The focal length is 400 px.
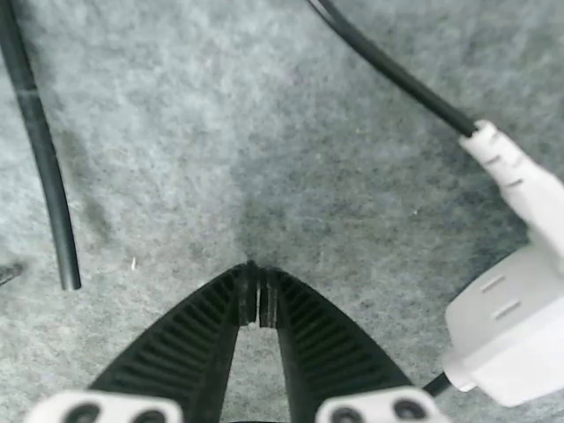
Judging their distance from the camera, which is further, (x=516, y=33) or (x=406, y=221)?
(x=406, y=221)

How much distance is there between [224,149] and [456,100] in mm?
57

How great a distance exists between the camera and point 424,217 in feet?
0.361

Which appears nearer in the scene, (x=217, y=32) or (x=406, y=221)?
(x=217, y=32)

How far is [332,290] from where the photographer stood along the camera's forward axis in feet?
0.412

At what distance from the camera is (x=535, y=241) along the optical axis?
0.331ft

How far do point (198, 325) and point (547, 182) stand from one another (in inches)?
3.35

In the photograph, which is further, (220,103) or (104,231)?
(104,231)

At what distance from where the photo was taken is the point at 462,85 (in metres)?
0.092

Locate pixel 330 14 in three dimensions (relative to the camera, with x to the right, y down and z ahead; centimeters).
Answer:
(1.1, -4.1, 8.5)

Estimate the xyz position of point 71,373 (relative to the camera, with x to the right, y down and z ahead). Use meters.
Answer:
(-0.080, 0.064, 0.156)

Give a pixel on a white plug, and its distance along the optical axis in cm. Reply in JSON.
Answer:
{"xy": [516, 180], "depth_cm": 8.8}

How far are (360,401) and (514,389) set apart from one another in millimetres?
51

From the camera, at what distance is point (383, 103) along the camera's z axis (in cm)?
9.5

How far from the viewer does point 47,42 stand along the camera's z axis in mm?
93

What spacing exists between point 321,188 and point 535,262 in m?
0.057

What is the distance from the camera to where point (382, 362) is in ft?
0.279

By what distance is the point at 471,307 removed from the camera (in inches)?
4.37
